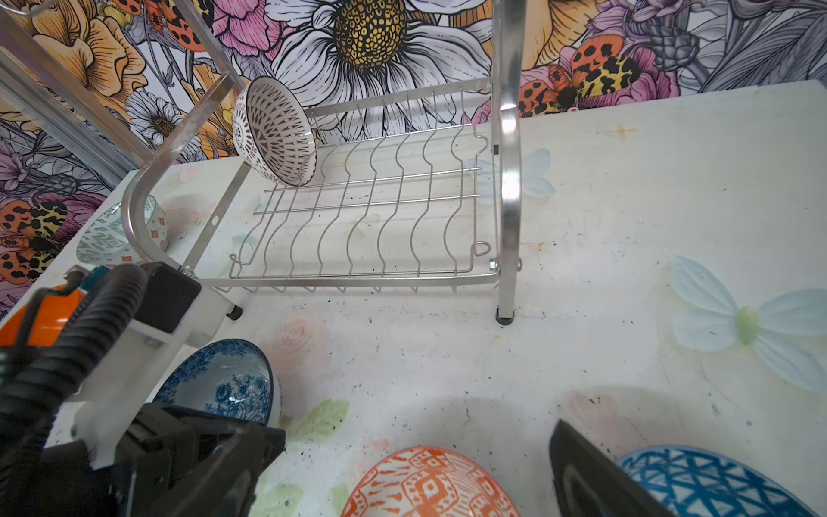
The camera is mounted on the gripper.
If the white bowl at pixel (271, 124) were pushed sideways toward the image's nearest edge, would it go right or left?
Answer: left
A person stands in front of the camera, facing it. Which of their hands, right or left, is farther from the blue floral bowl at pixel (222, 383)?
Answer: left
